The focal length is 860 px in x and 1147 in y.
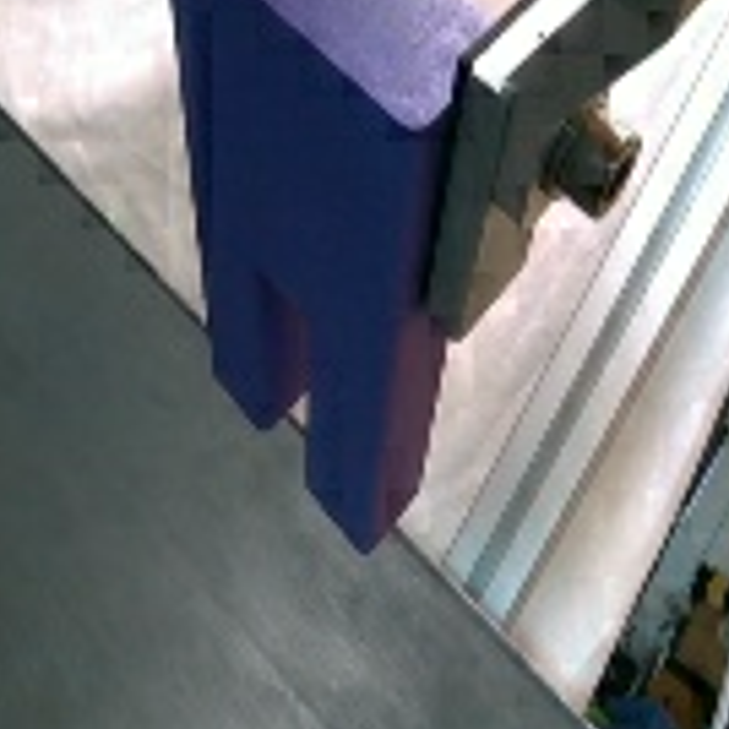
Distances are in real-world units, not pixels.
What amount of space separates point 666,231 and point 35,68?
438 mm

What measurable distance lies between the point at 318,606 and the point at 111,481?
10.5 centimetres

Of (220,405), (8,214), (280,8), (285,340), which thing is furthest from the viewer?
(8,214)

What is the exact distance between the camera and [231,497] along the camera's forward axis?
15.54 inches

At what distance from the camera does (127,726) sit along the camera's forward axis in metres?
0.329

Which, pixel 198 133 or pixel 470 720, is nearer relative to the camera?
pixel 198 133

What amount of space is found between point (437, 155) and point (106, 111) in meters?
0.507

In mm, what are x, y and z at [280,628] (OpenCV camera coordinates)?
(-36, 84, 364)

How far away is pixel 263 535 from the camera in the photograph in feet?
1.270

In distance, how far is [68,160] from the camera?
56.6 cm

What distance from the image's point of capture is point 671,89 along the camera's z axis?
0.465 metres

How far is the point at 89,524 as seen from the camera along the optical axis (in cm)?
37.3

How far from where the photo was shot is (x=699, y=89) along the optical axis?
44.6 cm

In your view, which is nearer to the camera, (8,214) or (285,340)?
(285,340)

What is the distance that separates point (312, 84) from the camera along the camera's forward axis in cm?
11.8

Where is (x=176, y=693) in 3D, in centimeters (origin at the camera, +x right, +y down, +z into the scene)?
(-7.6, 9.9, 34.0)

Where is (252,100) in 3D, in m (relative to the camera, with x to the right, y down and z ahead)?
(-0.017, -0.031, 0.130)

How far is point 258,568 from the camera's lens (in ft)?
1.238

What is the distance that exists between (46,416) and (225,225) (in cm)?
27.8

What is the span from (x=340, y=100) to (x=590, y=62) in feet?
0.108

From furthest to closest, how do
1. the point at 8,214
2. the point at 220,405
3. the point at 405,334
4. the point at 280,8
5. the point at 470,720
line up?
the point at 8,214 > the point at 220,405 > the point at 470,720 > the point at 405,334 > the point at 280,8

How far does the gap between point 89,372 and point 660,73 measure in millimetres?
326

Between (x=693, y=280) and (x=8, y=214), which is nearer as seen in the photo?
(x=693, y=280)
